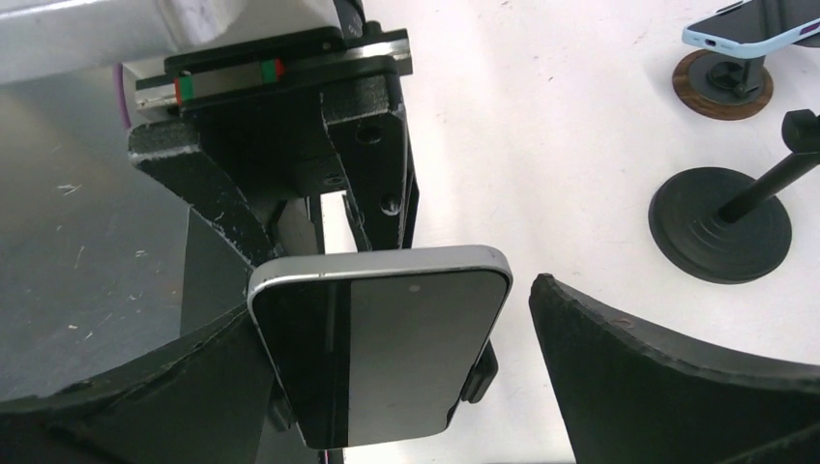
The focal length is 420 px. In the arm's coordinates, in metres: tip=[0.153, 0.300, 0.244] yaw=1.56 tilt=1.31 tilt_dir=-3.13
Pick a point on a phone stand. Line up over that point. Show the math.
Phone stand: at (718, 217)
Going straight down, the gripper lands at: (435, 366)
Error right in the picture ≈ 0.256 m
Error up in the picture ≈ 0.122 m
Picture right, in the arm's axes = (cos(yaw), sin(yaw)) = (cos(1.56), sin(1.56)) = (0.011, 1.000)
Picture up, in the arm's axes = (-sin(yaw), cos(yaw)) = (-1.000, 0.011)
Move = error right · picture right + error up · picture up = 0.256 · (0.011, 1.000) + 0.122 · (-1.000, 0.011) = (-0.119, 0.257) m
Goal = tip + move = (0.153, 0.300) + (-0.119, 0.257) = (0.034, 0.557) m
Length of the move = √((-0.119)² + 0.257²) = 0.283 m
Lined up already (within 0.02 m)? 0.283 ≥ 0.02, so no
